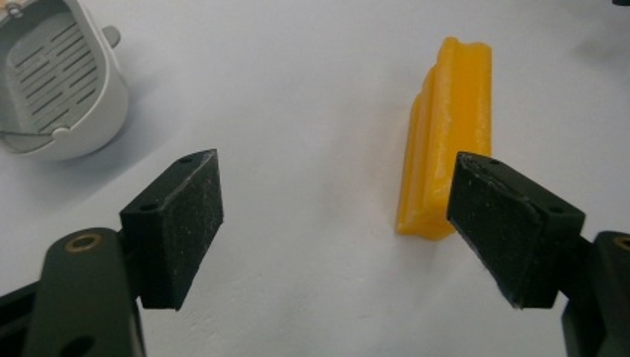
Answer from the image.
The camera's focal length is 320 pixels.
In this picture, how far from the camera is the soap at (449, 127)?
It's roughly 0.164m from the lens.
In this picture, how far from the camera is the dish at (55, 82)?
It's roughly 0.218m from the lens.
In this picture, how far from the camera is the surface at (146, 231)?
It's roughly 0.071m from the lens.
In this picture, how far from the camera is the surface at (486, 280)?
It's roughly 0.198m from the lens.
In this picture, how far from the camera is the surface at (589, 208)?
It's roughly 0.219m from the lens.
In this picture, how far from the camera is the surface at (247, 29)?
It's roughly 0.285m from the lens.
